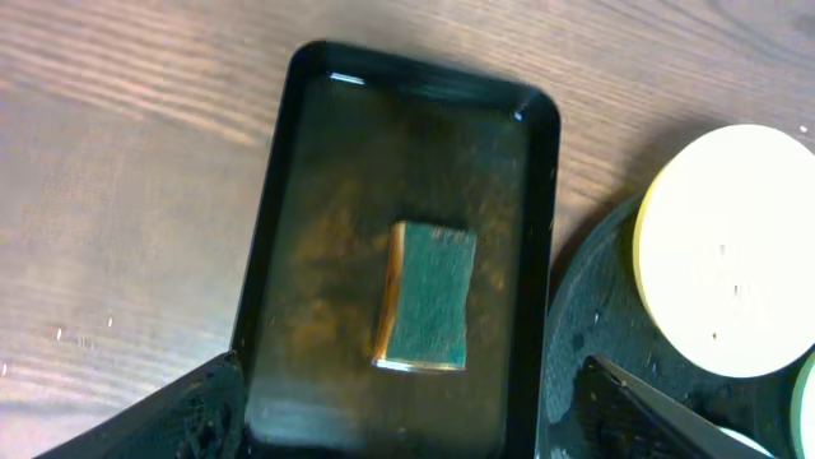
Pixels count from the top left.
Say the depth of the small rectangular tray seen at (414,140). (in mm)

307 millimetres

In the left-right direction, how far is the small rectangular tray seen at (414,140) from the fingers (mm)?

right by 3 millimetres

